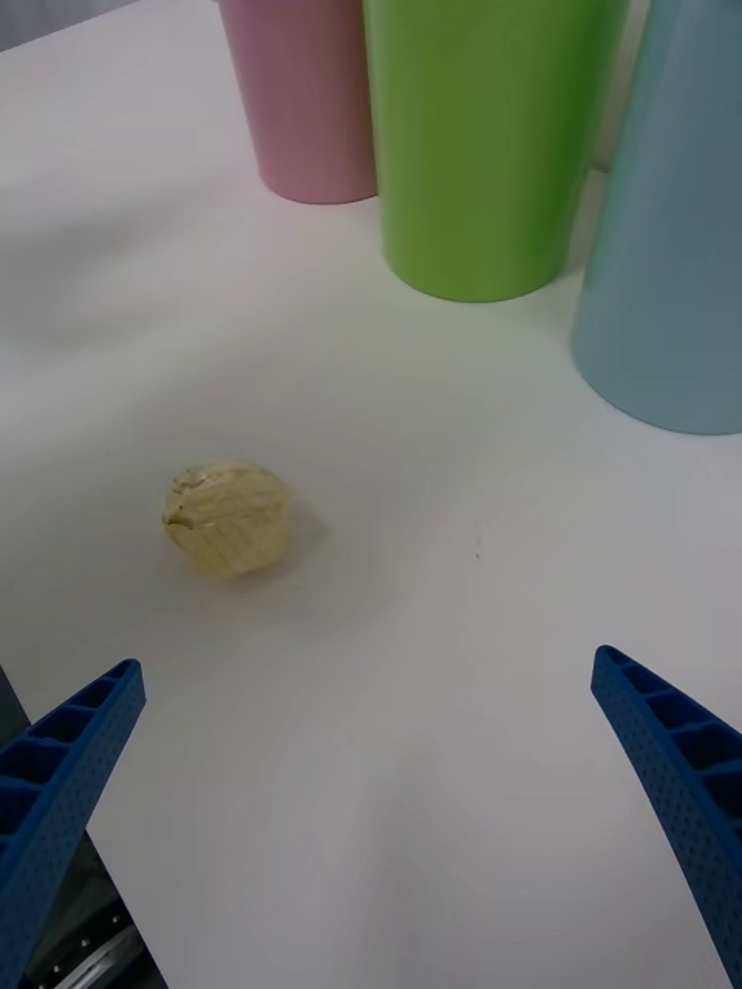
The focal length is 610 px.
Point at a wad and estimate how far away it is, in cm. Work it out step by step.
Position in the image: (224, 516)
Endpoints: (163, 521), (292, 521)
Size in the image = 292 - 163 = 129 px
Actual size: about 6.7 cm
Distance from the camera = focal length * actual size / size in the image = 610 * 6.7 / 129 = 31.7 cm
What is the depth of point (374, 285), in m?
0.47
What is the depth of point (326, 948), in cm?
25.0
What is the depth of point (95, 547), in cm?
36.4
